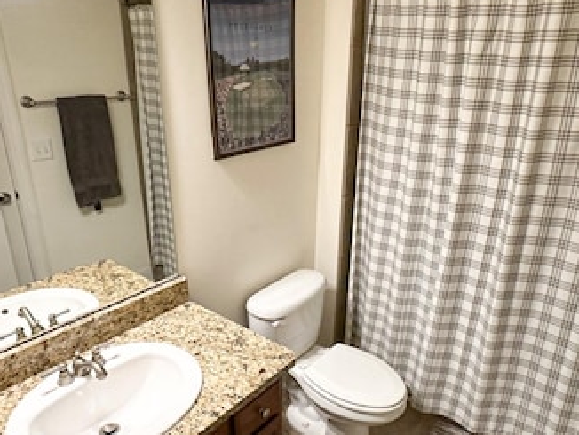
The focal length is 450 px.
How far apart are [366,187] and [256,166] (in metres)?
0.52

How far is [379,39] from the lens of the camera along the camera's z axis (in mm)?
1782

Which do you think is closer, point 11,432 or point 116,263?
point 11,432

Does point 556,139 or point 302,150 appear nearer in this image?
point 556,139

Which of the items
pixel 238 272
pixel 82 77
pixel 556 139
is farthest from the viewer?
pixel 238 272

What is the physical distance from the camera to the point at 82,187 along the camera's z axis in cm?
127

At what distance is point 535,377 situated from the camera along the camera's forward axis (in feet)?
5.55

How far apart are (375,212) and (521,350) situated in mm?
793

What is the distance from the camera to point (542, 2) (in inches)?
54.5

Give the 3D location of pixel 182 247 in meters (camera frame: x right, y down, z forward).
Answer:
(-0.36, 0.11, 1.56)

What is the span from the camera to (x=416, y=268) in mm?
1905

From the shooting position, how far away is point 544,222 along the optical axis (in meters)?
1.54

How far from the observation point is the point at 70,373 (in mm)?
1162

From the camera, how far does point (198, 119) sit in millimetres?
1492

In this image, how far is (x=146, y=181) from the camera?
4.60 feet

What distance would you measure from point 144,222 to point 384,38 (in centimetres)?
113

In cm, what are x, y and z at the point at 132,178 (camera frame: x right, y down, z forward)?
(-47, -11, 137)

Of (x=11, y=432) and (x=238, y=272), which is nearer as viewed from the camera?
(x=11, y=432)

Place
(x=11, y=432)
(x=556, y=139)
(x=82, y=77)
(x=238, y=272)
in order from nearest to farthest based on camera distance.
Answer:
(x=11, y=432) → (x=82, y=77) → (x=556, y=139) → (x=238, y=272)

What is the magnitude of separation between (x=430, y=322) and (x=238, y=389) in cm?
100

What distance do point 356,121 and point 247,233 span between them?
69 centimetres

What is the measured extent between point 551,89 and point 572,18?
0.67 feet

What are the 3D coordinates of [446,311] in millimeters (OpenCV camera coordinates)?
(650, 392, 1825)
